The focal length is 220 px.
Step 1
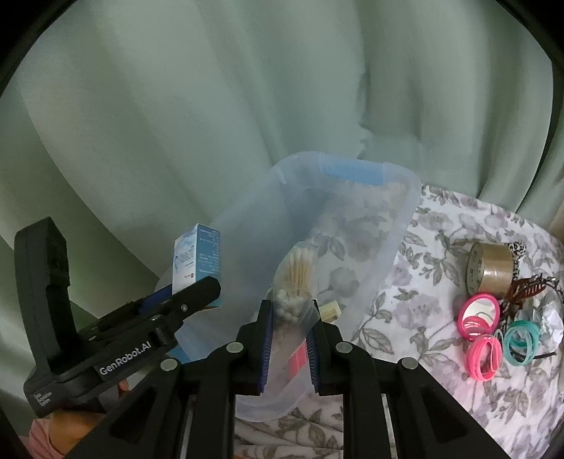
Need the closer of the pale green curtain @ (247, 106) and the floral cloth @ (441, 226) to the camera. pale green curtain
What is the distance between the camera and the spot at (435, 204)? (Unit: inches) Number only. 14.5
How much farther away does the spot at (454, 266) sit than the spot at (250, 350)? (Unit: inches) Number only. 7.9
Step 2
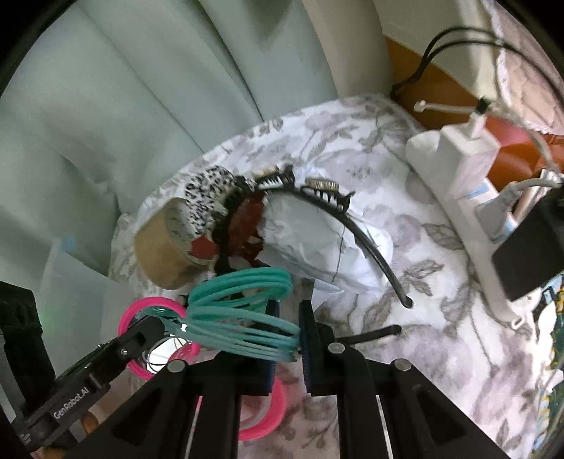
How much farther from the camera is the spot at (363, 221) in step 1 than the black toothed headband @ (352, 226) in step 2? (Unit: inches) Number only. 11.8
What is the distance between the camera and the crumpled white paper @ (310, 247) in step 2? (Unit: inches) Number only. 4.4
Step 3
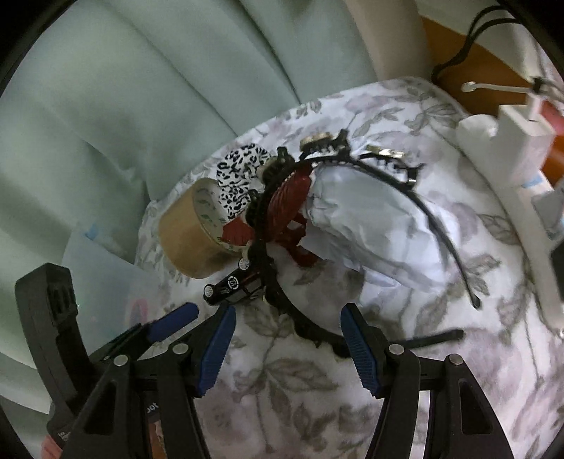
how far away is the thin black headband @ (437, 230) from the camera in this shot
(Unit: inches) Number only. 2.7
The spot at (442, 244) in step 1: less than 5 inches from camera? No.
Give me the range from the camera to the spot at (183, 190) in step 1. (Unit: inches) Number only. 10.7
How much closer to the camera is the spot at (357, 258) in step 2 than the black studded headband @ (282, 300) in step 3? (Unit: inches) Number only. 1.7
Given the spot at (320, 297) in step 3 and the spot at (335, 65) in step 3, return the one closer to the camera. spot at (320, 297) in step 3
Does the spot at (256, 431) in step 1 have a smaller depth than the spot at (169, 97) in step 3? Yes.
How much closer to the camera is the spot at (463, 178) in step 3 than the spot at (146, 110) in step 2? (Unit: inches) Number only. 4.5
